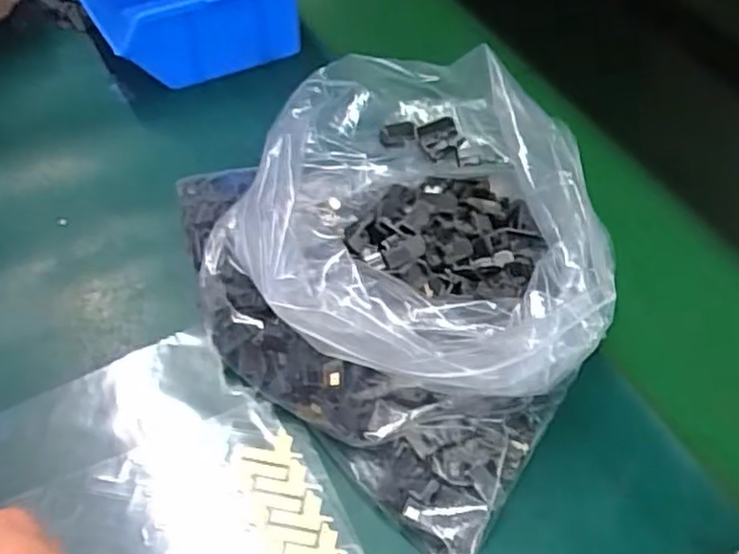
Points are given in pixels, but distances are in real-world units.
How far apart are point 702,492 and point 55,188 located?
39.4 centimetres

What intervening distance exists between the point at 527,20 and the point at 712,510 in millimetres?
613

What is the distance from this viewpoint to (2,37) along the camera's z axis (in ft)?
1.694

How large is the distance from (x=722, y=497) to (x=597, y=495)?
0.207 ft

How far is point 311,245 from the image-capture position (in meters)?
0.319

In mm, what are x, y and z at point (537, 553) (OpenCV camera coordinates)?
(74, 122, 314)

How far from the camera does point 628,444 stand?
342mm

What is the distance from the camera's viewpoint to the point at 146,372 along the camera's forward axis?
369 mm

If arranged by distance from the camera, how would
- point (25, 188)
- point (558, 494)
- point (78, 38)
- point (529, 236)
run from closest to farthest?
point (558, 494)
point (529, 236)
point (25, 188)
point (78, 38)

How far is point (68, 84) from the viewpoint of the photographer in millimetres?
499

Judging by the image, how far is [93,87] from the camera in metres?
0.495

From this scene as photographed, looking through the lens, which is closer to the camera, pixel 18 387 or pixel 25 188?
pixel 18 387

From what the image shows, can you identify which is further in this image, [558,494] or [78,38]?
[78,38]

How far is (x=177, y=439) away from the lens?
35.0cm

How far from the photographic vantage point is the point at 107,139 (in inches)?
18.65

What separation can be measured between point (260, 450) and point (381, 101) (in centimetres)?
19.2

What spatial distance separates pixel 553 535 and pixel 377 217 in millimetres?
176

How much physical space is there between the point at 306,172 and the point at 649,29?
21.85 inches

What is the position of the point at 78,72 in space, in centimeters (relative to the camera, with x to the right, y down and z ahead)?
(-19.6, -13.9, 50.7)

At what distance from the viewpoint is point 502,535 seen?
1.035 ft

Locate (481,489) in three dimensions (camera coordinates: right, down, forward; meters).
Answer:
(0.049, 0.092, 0.311)

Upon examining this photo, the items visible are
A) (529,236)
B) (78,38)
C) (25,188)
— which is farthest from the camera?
(78,38)

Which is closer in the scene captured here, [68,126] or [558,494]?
[558,494]
